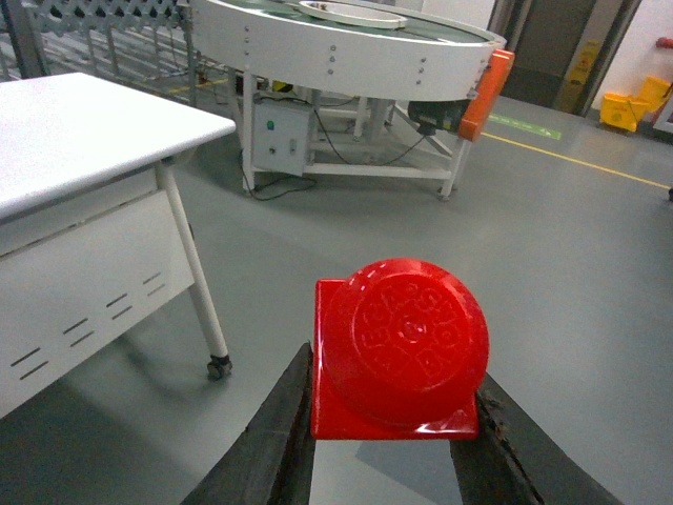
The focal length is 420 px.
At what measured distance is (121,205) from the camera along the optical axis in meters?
0.859

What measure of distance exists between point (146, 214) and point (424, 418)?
93.9cm

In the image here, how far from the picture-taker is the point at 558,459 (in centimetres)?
6.8

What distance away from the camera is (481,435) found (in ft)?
0.253

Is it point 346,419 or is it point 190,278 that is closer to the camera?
point 346,419

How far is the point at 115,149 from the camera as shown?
0.698 meters

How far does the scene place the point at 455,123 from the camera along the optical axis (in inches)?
80.06

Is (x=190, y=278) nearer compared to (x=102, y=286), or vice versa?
(x=102, y=286)

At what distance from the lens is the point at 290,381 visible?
0.078m

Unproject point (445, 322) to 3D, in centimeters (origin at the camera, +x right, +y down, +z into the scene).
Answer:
(1.8, 1.0, 7.3)

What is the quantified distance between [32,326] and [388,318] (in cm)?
86.6

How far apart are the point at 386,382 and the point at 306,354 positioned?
22 mm

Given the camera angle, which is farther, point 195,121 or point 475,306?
point 195,121

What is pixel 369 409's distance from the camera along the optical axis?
71 mm

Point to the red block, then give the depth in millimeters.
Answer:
[399, 352], 70 millimeters

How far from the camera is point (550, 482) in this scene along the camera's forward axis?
0.209ft

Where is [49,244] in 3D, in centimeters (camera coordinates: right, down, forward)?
(-50.5, -3.2, 73.2)

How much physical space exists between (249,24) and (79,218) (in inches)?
49.10
